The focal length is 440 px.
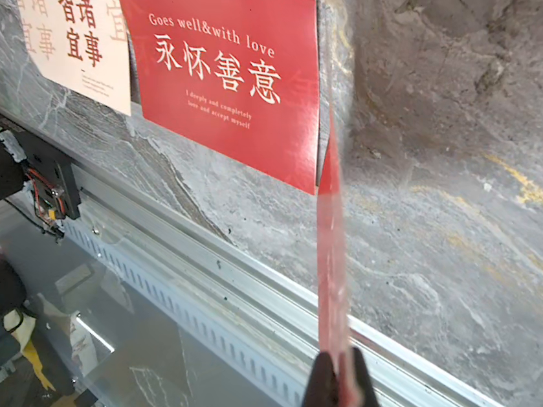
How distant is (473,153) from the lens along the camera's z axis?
0.521 feet

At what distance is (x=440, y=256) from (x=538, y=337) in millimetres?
50

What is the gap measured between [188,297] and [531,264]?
0.954 ft

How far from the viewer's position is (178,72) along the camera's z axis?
26.0 cm

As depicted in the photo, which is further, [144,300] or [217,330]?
[144,300]

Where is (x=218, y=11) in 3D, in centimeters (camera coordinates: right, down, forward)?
(-2.6, -8.9, 21.1)

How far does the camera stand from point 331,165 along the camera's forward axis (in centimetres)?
21.2

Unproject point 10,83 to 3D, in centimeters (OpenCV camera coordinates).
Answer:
(-24.4, -11.0, 44.7)

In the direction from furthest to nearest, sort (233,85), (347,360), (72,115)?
(72,115)
(233,85)
(347,360)

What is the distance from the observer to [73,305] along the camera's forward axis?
654 mm

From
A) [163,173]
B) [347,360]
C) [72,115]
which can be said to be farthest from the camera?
[72,115]

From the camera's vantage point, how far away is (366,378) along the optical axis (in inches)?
3.46

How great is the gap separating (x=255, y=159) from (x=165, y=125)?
7.9 centimetres

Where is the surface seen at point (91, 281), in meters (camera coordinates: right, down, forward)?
(-0.198, 0.076, 0.556)

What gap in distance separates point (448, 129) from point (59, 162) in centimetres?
37.9

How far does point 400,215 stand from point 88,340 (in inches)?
23.26

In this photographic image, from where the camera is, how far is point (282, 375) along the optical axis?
1.157ft

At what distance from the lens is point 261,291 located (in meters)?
0.318

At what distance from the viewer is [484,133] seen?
5.97 inches

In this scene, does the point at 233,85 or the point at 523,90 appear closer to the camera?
the point at 523,90

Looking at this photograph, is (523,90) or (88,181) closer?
(523,90)

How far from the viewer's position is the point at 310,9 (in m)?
0.175

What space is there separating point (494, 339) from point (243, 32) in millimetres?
179
